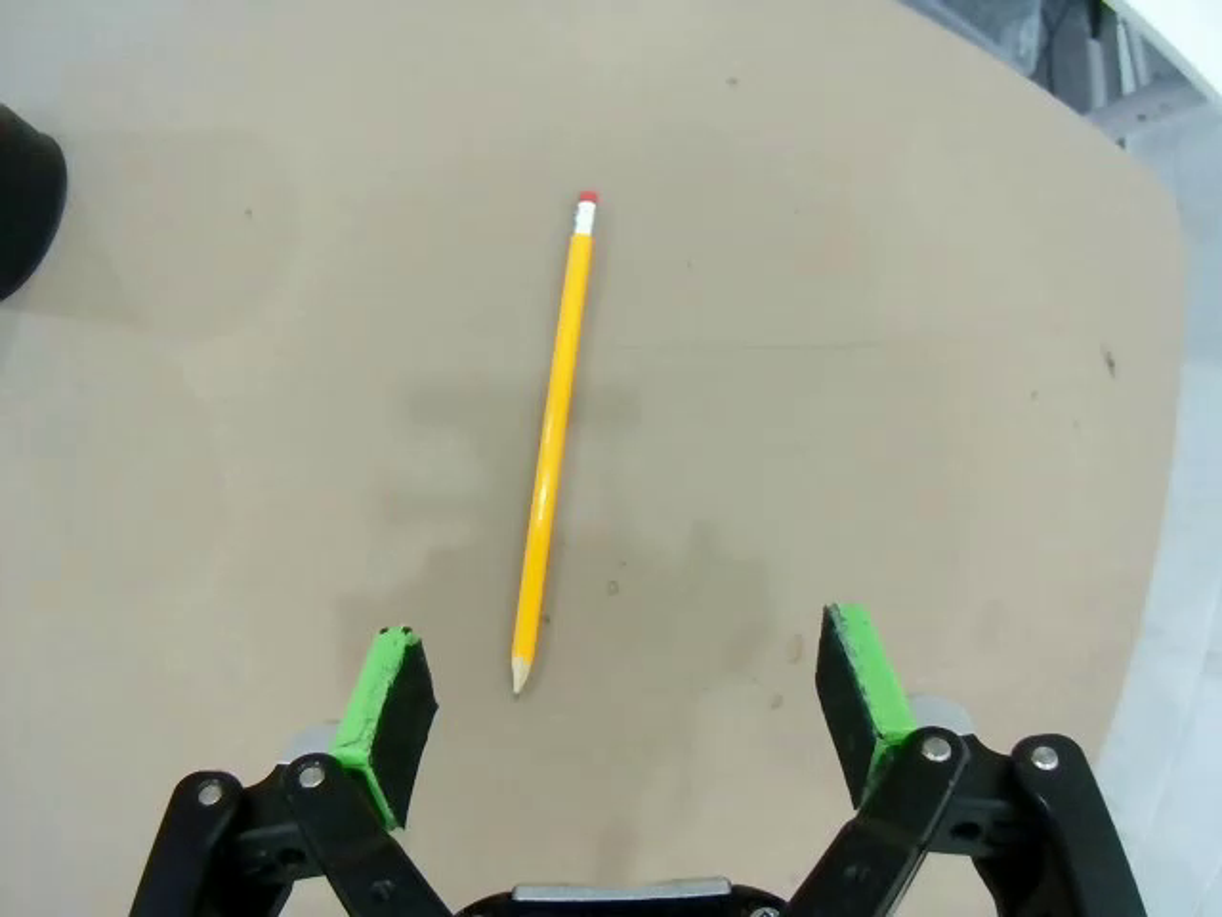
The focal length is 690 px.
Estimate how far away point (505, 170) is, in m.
0.24
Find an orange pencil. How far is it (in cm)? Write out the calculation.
Position in the image: (552, 428)
Edges: (518, 694), (587, 192)
Apparent span = √((587 - 518)² + (694 - 192)²) = 507 px
Actual span ≈ 18.2 cm
Depth = focal length × actual span / apparent span = 690 × 18.2 / 507 = 24.8 cm
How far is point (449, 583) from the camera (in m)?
0.24
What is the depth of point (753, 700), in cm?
25.8
